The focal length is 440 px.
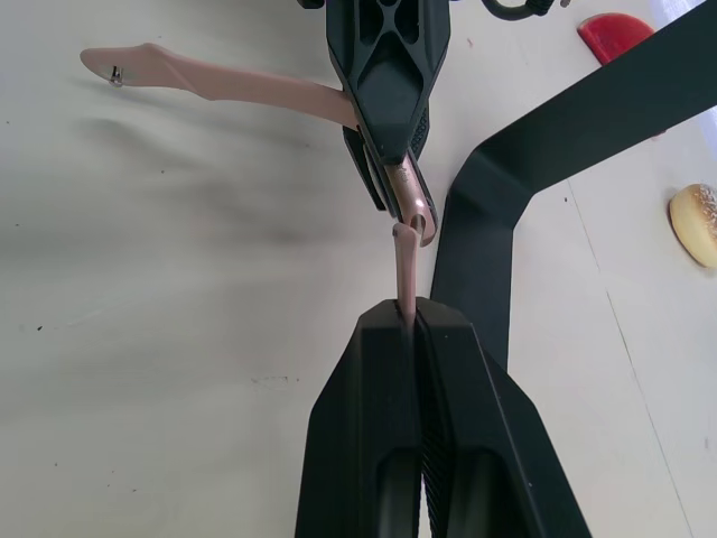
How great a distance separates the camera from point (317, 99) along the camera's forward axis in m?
0.117

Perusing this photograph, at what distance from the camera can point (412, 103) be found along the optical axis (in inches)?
4.18

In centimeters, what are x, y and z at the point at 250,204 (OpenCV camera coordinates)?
(-4.3, -2.5, 17.9)

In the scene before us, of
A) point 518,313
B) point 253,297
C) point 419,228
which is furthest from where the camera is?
point 518,313

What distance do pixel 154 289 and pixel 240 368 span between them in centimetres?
4.0

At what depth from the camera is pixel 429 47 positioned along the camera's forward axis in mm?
106

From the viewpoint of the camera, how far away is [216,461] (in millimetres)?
142

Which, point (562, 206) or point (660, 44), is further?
point (562, 206)

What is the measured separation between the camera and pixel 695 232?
15.67 inches

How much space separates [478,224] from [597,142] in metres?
0.071

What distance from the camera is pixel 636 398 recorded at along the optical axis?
294 mm

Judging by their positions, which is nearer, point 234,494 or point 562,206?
point 234,494

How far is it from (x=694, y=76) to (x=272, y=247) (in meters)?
0.183

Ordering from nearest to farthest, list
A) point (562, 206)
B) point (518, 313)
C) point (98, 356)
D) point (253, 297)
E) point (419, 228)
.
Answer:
point (419, 228) < point (98, 356) < point (253, 297) < point (518, 313) < point (562, 206)

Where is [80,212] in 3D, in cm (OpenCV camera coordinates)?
(-9.1, -1.8, 14.4)

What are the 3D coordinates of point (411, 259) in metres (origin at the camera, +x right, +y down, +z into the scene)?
(0.011, -0.002, 0.090)

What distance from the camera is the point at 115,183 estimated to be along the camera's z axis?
0.502 feet

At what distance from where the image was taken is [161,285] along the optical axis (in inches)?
5.93

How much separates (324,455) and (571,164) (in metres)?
0.223

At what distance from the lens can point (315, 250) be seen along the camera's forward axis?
0.188 meters

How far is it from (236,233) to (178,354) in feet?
0.166

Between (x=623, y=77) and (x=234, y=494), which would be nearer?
(x=234, y=494)

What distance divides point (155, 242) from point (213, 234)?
0.069 ft
